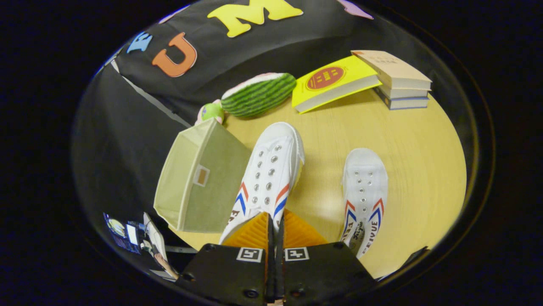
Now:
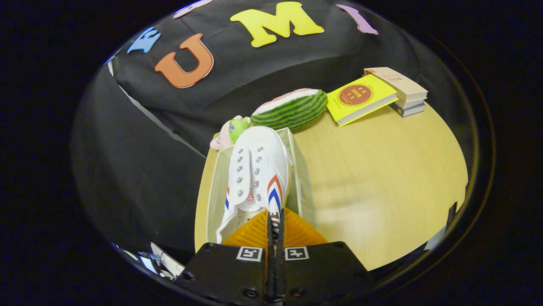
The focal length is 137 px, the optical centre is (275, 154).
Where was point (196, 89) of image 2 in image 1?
[186, 77]
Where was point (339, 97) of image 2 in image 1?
[308, 81]
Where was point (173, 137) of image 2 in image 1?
[171, 117]
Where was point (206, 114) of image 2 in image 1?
[196, 97]
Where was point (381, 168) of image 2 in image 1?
[327, 167]
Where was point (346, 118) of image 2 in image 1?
[305, 104]
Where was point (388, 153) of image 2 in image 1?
[347, 151]
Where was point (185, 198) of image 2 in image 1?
hidden
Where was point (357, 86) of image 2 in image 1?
[331, 68]
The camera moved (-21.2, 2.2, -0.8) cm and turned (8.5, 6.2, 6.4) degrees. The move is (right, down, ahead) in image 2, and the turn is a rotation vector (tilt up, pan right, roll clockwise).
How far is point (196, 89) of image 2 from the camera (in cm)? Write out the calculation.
Match in image 1: (186, 77)
Lens distortion: too large to triangulate
Depth: about 55.4 cm
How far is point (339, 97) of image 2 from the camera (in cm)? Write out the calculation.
Match in image 1: (308, 81)
Lens distortion: too large to triangulate
Depth: about 44.7 cm
